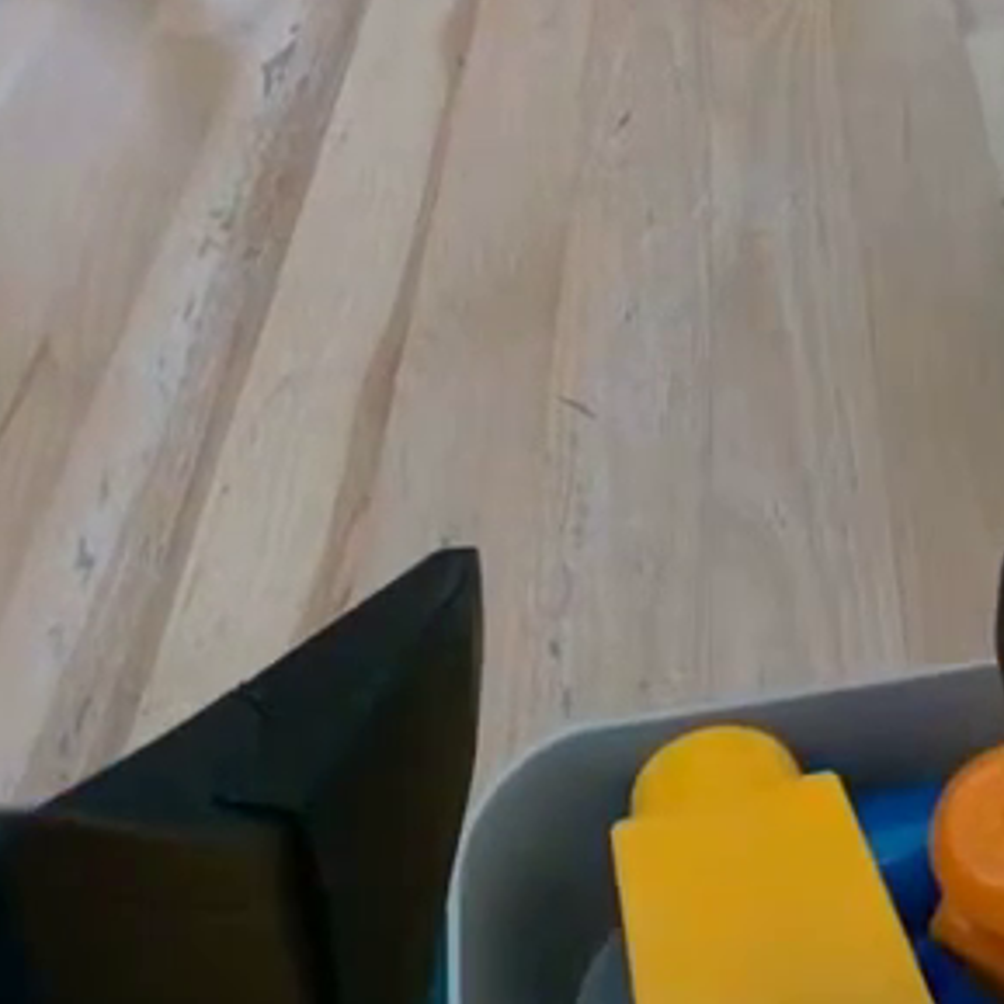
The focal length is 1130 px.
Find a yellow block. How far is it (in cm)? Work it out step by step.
Position in the image: (755, 901)
Edge pixels: (620, 877), (877, 877)
Size in the image = 877 - 620 = 257 px
Actual size ≈ 3.2 cm
Distance from the camera = focal length × actual size / size in the image = 1130 × 3.2 / 257 = 14.1 cm
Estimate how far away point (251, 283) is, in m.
0.360
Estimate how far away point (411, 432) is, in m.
0.316
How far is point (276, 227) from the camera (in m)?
0.376
